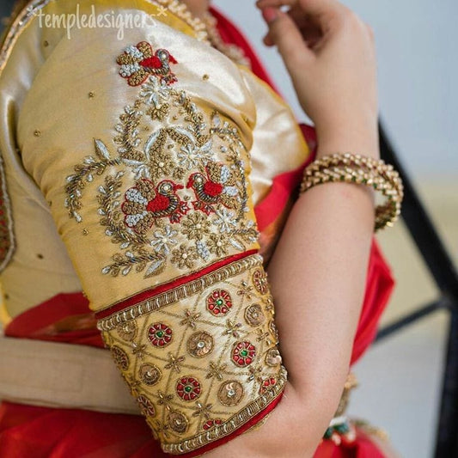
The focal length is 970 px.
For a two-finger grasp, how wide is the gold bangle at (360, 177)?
7.4 cm
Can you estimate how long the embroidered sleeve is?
27.6 cm
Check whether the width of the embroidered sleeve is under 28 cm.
Yep
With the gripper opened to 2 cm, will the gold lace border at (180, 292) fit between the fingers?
Yep
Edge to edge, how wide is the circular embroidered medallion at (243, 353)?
1.7 cm
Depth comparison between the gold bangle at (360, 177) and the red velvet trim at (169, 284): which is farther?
The gold bangle
